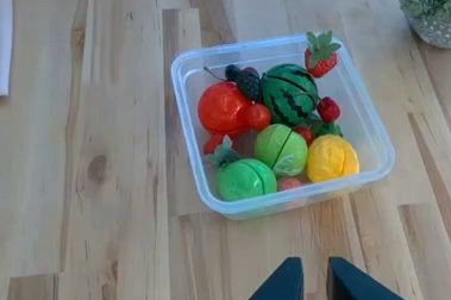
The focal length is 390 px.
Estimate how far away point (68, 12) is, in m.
0.495
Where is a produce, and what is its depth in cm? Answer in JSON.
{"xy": [289, 92], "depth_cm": 37.8}
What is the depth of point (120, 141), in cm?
41.4
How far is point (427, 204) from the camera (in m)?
0.411
